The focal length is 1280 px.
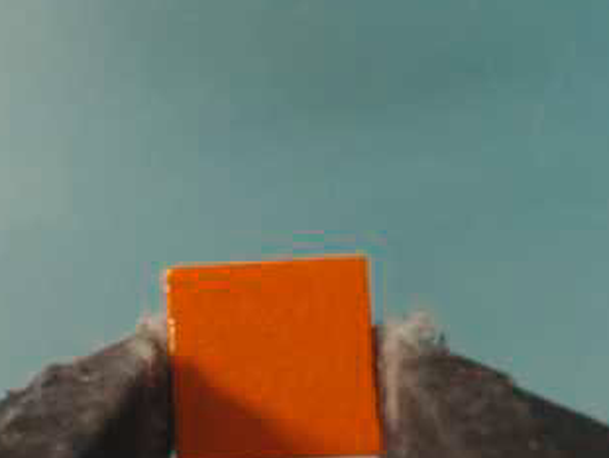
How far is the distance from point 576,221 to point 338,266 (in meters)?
0.20

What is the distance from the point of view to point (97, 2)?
1.166ft

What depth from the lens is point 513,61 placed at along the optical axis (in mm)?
349

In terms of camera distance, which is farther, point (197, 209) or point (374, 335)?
point (197, 209)

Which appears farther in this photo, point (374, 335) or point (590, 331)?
point (590, 331)

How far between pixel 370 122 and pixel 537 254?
0.187ft

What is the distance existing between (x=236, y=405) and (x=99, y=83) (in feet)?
0.69

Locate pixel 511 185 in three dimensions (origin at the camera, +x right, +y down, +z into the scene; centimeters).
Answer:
(5.5, -1.1, 34.4)

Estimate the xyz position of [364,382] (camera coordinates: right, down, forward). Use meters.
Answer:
(0.007, 0.019, 0.155)

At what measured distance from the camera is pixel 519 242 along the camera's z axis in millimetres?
342

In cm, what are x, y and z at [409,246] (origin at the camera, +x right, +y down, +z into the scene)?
(2.8, 0.5, 34.3)

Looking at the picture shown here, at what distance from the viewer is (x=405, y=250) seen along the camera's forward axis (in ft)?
1.12

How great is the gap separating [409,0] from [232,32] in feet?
0.16

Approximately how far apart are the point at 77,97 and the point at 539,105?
12.5cm

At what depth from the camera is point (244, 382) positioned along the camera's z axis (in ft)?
0.51

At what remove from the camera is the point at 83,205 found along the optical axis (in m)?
0.35

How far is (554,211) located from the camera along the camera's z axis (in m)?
0.34

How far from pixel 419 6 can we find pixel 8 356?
0.480ft

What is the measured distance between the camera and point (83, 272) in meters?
0.34

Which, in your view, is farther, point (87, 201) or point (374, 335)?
point (87, 201)

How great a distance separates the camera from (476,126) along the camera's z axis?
0.35 metres
